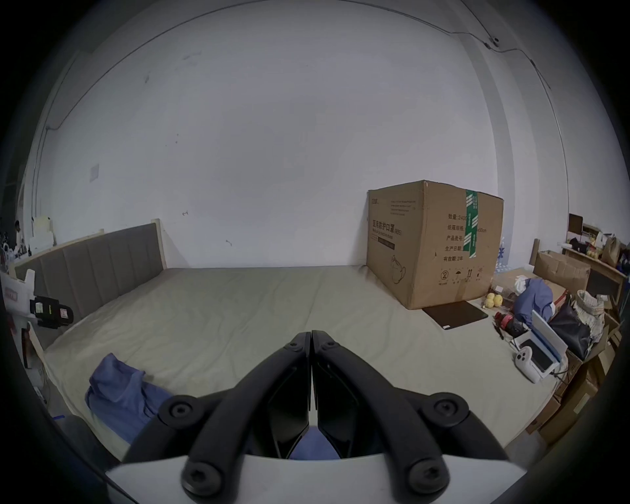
- Let me know the depth of point 427,276.
- Point 427,276 is at a depth of 24.7 inches.
- I need the actual distance from point 314,194 to point 427,276, not the on-screen one.
- A straight line from point 314,194 to point 427,276 would be 30.7 inches long.
- How far into the scene is point 314,194, counting from the camera?
- The picture puts point 314,194 at a depth of 43.3 inches.
- Give the depth of point 362,208 relative to the camera.
- The distance from the camera to point 362,208 is 44.6 inches.
- From the camera's point of view, is point 443,192 or point 373,159 farther away?
- Between point 373,159 and point 443,192, the one lying at greater depth is point 373,159.
- In terms of distance from the camera, does point 431,330 exceed point 206,205? (yes/no)
- No.
- Between point 443,192 and point 362,208, how far is it?
- The direct distance between point 362,208 and point 443,192 works out to 24.1 inches.
